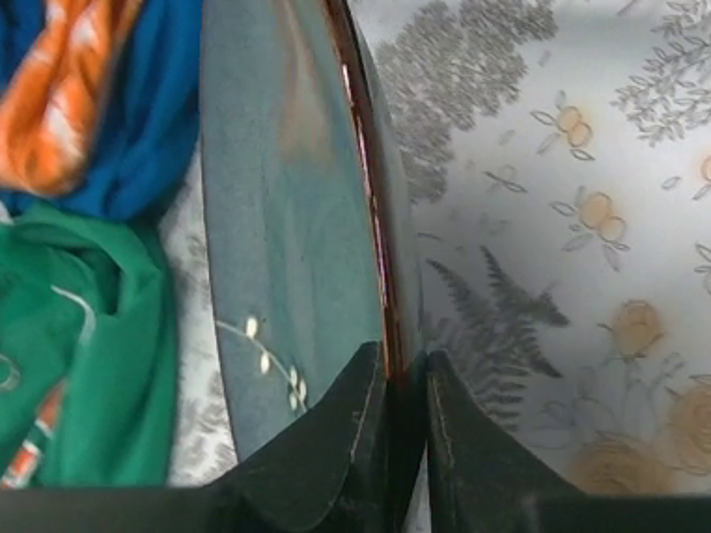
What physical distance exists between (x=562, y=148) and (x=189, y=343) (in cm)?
25.3

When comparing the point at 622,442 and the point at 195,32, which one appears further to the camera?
the point at 195,32

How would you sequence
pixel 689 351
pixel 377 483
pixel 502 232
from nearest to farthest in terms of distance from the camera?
pixel 377 483 < pixel 689 351 < pixel 502 232

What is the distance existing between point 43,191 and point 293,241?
11.13 inches

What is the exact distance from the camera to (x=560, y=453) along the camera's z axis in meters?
0.253

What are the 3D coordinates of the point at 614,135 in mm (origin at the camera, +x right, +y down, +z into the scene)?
(91, -46, 251)

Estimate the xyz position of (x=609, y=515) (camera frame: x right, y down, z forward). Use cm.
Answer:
(1.1, 1.1, 3.2)

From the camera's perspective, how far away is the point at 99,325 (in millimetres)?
414

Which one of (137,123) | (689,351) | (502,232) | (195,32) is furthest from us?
(137,123)

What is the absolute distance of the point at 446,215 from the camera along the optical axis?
302 mm

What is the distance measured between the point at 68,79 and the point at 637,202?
13.54 inches

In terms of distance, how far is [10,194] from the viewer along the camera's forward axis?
0.549 meters

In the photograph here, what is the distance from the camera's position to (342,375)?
0.408 feet

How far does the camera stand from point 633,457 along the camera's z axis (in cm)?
23.4

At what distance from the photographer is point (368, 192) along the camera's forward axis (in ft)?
0.409

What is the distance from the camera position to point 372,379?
12.3 cm

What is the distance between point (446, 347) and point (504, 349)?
0.092 ft

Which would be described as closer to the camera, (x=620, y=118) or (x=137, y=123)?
(x=620, y=118)

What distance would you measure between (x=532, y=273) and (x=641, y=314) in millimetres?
45

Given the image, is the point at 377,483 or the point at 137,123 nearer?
the point at 377,483

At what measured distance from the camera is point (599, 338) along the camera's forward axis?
0.810 feet

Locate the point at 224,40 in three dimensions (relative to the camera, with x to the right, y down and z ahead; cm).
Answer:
(-4.0, -7.1, 23.2)

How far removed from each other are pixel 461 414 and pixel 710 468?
0.500 feet
